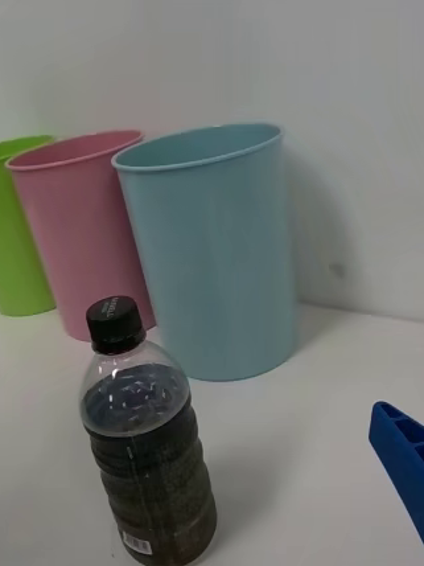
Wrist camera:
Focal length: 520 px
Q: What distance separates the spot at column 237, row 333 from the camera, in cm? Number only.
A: 50.2
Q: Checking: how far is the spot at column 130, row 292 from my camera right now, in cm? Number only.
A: 61.8
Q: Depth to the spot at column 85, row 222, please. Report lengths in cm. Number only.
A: 56.6
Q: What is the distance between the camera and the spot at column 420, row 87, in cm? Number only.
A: 47.1
